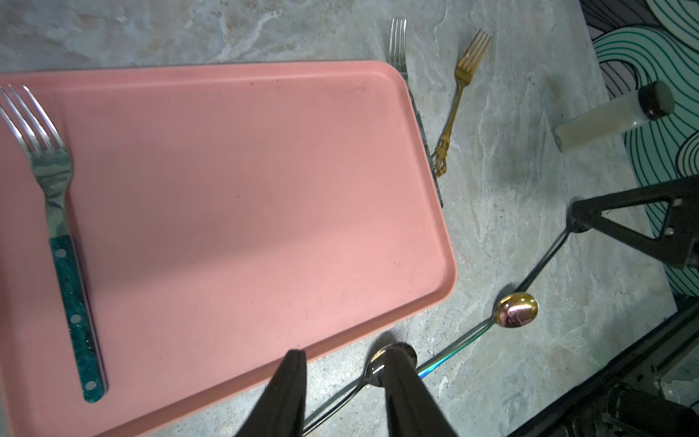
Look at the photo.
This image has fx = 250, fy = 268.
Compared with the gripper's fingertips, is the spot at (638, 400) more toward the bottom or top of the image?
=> Bottom.
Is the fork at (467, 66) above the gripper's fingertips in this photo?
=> Yes.
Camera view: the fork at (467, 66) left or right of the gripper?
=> Right.
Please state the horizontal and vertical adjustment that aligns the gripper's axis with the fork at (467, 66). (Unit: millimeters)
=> Right by 172mm; up by 114mm.
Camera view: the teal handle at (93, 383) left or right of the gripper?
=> Left.
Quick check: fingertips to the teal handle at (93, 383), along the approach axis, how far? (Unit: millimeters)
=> 45mm.
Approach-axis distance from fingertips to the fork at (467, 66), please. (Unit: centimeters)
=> 33.9cm.
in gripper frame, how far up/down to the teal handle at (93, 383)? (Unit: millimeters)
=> Down by 89mm.
